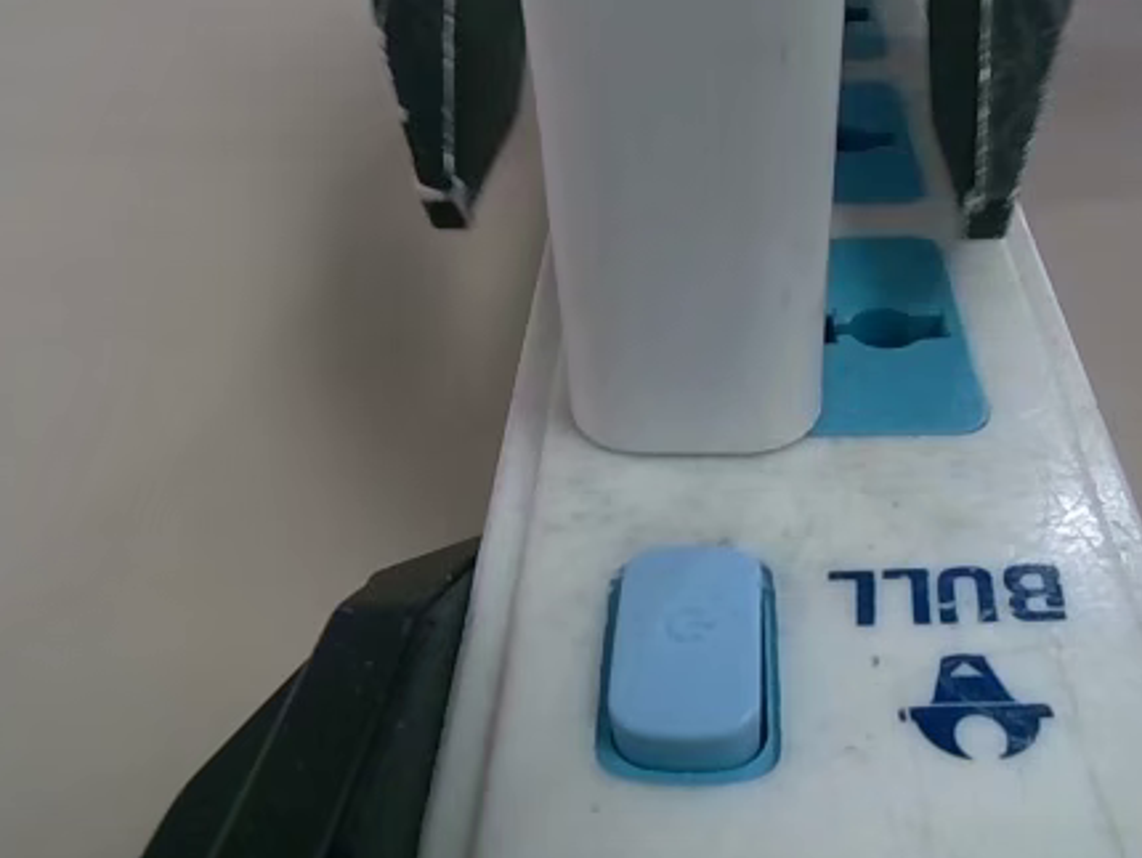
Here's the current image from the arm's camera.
Judging by the image, how wide do you think the blue switch is? Tell me briefly.
=> Somewhere near 0.5 inches.
Where along the depth axis is the blue switch, counting from the camera? Tell me briefly.
=> It's 3.0 inches away.
